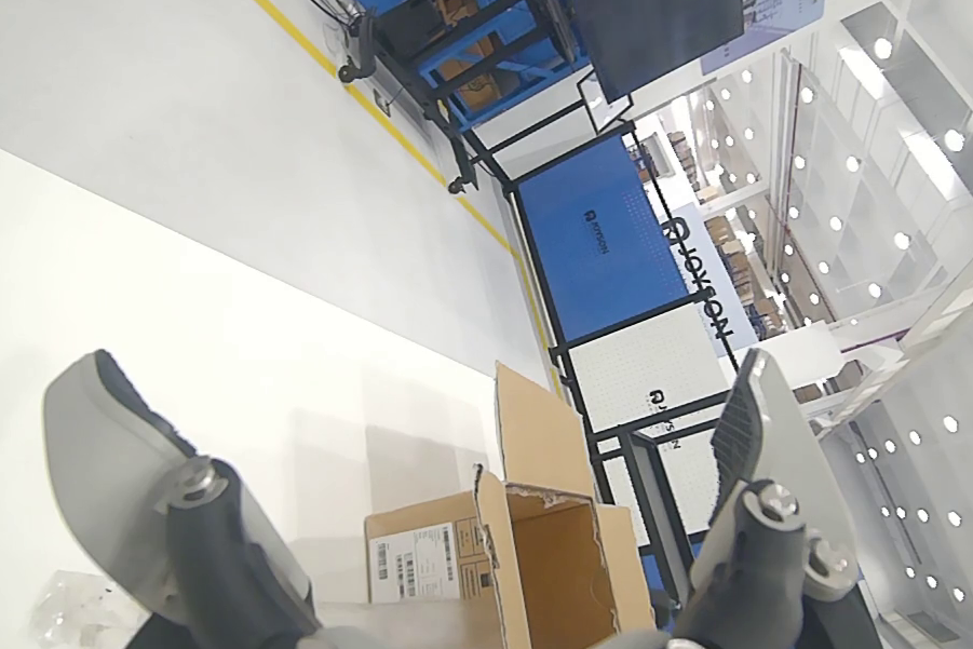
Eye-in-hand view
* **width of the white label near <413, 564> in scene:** 6 cm.
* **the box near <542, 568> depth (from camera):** 72 cm.
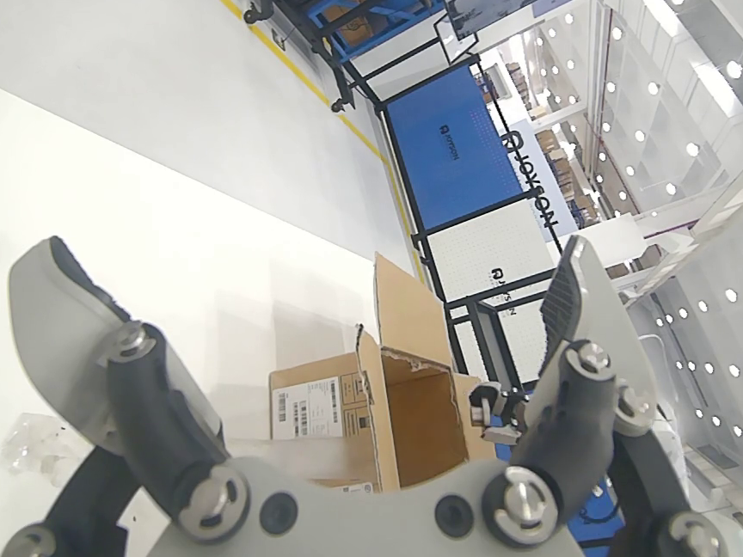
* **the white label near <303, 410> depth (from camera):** 48 cm.
